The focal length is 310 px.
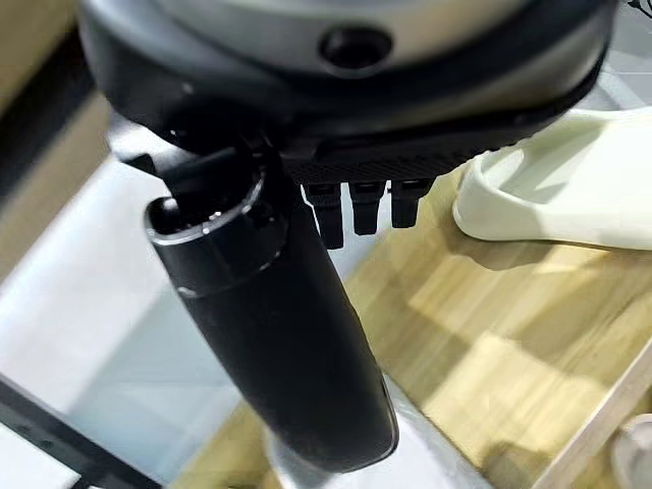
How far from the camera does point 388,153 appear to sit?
0.061 metres

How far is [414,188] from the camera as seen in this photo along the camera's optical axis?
12.2 cm

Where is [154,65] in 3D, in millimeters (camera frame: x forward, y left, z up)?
(43, 24, 26)

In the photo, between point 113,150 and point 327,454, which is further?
point 327,454

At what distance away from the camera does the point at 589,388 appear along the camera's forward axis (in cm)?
15.3

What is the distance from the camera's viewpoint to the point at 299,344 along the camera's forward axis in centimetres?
7.1

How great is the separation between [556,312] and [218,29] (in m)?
0.227

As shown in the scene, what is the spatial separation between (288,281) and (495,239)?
0.243 metres

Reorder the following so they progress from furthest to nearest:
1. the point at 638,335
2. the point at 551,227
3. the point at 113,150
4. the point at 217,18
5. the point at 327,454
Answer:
1. the point at 551,227
2. the point at 638,335
3. the point at 327,454
4. the point at 113,150
5. the point at 217,18

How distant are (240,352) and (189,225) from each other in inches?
1.21

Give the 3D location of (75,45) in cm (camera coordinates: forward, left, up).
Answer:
(18.0, 14.9, 12.4)

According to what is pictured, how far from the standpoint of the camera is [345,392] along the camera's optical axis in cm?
8.4

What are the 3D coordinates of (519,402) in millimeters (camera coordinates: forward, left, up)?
(174, -109, -84)

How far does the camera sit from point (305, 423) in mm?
86

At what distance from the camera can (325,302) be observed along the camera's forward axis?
0.071 m

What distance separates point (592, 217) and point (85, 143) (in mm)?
357

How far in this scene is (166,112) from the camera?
5.1 cm

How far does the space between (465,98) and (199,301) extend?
61 millimetres

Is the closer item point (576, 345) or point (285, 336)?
point (285, 336)

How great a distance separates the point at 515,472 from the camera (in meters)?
0.155

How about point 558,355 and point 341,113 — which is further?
point 558,355

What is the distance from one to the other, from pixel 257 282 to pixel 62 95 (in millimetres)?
230

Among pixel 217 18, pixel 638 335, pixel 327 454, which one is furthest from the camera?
pixel 638 335
